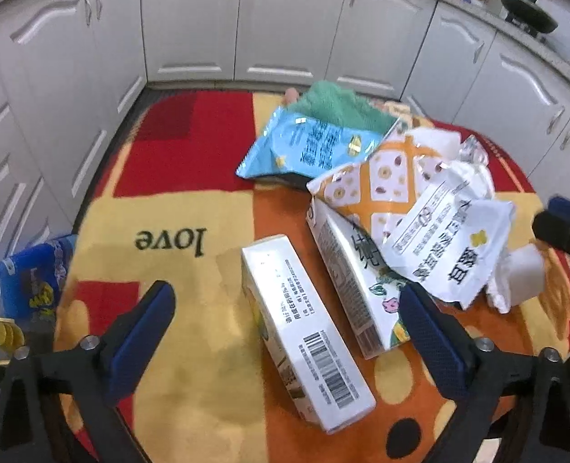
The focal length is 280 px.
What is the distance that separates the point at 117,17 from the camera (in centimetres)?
66.7

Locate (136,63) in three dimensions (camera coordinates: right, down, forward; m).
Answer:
(-0.688, -0.751, 0.975)

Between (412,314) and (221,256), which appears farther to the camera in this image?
(221,256)

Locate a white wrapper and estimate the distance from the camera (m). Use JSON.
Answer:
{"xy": [454, 250], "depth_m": 0.155}

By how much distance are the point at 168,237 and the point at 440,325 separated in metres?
0.188

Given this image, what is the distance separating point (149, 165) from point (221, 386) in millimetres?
201

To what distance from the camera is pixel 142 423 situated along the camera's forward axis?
0.124 metres

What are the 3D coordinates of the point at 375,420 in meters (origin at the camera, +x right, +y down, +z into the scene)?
(0.058, 0.123, 0.144)

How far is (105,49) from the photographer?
671 millimetres

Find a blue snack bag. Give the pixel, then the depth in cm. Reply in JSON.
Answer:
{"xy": [314, 142], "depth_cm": 23.4}

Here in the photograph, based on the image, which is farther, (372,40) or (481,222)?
(372,40)

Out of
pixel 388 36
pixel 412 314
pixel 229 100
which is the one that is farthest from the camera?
pixel 388 36

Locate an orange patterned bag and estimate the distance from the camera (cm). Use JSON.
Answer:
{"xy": [377, 187], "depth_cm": 16.3}

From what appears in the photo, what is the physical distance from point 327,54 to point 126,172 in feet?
4.184

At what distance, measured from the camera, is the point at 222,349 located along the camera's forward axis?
16.3 centimetres

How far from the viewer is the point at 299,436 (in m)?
0.136

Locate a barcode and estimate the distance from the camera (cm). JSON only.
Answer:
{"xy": [330, 371], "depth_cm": 11.6}

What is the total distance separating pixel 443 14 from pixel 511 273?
53.47 inches

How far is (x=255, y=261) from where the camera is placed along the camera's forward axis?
0.474 ft

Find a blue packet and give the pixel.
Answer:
(33,282)

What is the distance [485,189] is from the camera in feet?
0.595

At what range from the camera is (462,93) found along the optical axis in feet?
2.908
